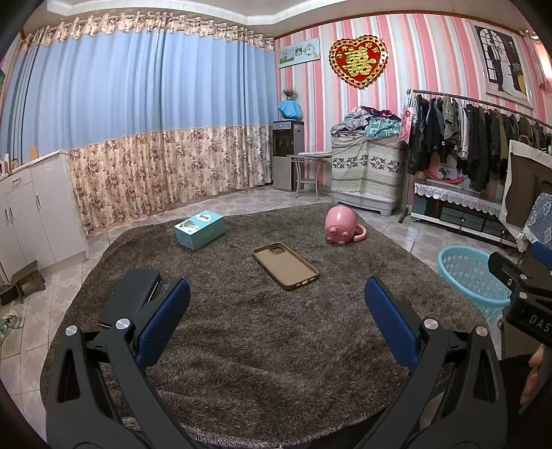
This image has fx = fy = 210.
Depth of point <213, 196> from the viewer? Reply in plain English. 2.84 m or so.
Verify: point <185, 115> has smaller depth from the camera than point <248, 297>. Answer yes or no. no
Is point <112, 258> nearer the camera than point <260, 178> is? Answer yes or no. yes
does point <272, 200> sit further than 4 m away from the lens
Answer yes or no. no
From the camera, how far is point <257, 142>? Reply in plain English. That's 3.02 m.
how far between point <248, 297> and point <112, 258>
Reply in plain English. The distance is about 0.36 m.
